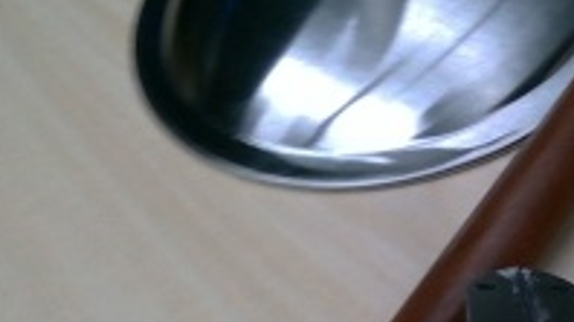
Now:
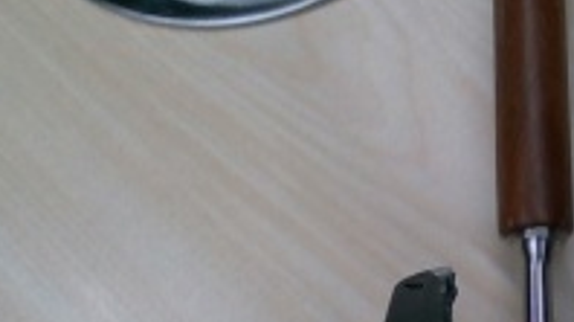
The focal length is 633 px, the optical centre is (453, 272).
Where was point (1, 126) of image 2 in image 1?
[69, 286]
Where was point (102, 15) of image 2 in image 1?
[208, 174]
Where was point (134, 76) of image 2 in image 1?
[234, 238]
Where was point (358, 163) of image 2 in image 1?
out of view
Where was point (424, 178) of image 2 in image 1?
out of view
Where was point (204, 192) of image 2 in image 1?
out of view
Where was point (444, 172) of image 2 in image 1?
out of view
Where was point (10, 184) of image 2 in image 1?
out of view
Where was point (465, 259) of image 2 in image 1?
out of view
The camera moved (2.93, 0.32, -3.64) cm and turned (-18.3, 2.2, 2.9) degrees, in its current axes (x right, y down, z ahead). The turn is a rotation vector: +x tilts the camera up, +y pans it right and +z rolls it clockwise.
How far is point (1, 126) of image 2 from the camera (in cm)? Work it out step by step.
Same point in image 1: (69, 286)
Lens distortion: too large to triangulate
Depth by eye ~ 17.3 cm
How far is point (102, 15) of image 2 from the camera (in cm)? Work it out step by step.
Same point in image 1: (208, 174)
Lens distortion: small
With the camera's turn undone = (208, 174) rotated by (18.3, -2.2, -2.9) degrees = (140, -40)
Shift in y = -40 - 15 = -55 px
Pixels from centre = -40 - 272 = -312 px
Depth = (focal length * move down - pixels from centre * move ahead) / shift = (633 * 0.32 - (-312) * (-3.64)) / (-55) = (202.56 - 1135.68) / (-55) = -933.12 / (-55) = 17.0 cm
